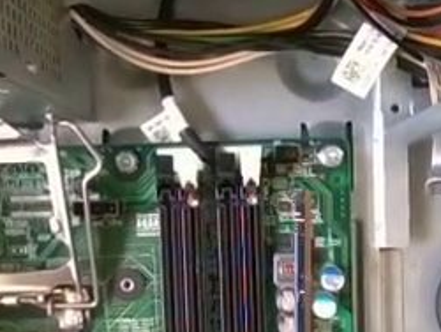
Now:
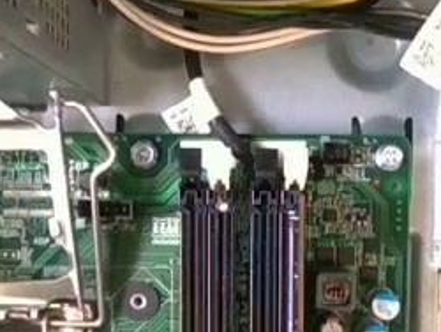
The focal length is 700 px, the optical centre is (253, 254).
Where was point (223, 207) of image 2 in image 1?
[193, 203]
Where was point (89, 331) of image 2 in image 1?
[86, 311]
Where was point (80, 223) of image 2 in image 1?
[75, 221]
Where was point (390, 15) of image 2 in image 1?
[328, 36]
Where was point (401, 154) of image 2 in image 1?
[341, 152]
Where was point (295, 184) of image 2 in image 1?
[251, 181]
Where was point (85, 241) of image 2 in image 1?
[80, 235]
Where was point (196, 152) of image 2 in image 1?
[169, 159]
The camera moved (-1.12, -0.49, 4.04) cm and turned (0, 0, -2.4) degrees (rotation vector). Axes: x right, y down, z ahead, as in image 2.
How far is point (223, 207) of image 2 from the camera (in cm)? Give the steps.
Match in image 1: (193, 203)
Lens distortion: small
Corrected for the turn = (193, 203) rotated by (0, 0, 2.4) degrees = (195, 201)
Shift in x = 195 - 223 = -28 px
Pixels from centre = 195 - 253 = -58 px
Depth = (focal length * move right - pixels from centre * move ahead) / shift = (700 * (-1.12) - (-58) * 4.04) / (-28) = (-784 - (-234.32)) / (-28) = -549.68 / (-28) = 19.6 cm
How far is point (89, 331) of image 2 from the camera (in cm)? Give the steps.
Match in image 1: (86, 311)
Lens distortion: small
Corrected for the turn = (86, 311) rotated by (0, 0, 2.4) degrees = (84, 304)
Shift in y = 304 - 331 = -27 px
Pixels from centre = 304 - 254 = 50 px
Depth = (focal length * move down - pixels from centre * move ahead) / shift = (700 * (-0.49) - 50 * 4.04) / (-27) = (-343 - 202) / (-27) = -545 / (-27) = 20.2 cm
